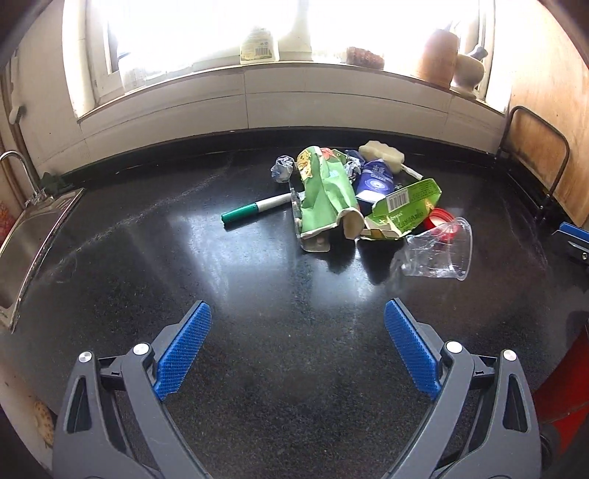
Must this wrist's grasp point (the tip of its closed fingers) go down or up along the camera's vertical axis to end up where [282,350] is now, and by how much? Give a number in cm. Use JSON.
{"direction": "down", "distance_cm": 5.9}

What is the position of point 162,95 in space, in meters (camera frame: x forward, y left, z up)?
(0.327, 0.263, 0.285)

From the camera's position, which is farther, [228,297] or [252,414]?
[228,297]

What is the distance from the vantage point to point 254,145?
0.42 metres

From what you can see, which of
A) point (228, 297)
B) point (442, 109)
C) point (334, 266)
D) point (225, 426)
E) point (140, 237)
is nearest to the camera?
point (225, 426)

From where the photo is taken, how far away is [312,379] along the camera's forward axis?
6.19 inches

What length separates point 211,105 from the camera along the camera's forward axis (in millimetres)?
363

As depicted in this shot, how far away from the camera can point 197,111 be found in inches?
14.42

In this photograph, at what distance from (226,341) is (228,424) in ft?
0.25

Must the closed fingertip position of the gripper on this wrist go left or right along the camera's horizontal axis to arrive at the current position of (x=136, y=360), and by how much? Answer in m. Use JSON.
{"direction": "left", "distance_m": 0.057}

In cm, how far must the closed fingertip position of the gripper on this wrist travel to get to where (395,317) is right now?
6.0

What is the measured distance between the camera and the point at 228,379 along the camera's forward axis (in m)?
0.15

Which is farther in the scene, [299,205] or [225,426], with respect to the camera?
[299,205]

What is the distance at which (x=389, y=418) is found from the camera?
12.8 cm

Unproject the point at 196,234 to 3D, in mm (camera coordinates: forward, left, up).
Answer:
(266, 124, 6)

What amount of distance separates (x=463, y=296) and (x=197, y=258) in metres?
0.31

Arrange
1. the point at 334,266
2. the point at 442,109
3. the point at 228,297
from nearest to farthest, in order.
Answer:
the point at 228,297 < the point at 334,266 < the point at 442,109

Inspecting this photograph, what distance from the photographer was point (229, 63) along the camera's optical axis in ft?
1.16

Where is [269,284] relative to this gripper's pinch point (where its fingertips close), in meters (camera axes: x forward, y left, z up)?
(0.089, 0.025, -0.010)

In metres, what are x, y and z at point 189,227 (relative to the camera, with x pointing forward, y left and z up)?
(0.274, 0.138, 0.015)

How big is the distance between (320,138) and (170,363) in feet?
1.44

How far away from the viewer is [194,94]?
0.34 metres

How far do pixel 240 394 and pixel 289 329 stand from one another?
0.240ft

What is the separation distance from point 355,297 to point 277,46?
452 mm

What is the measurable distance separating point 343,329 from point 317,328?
23 mm

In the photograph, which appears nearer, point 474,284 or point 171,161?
point 474,284

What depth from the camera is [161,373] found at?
0.194 feet
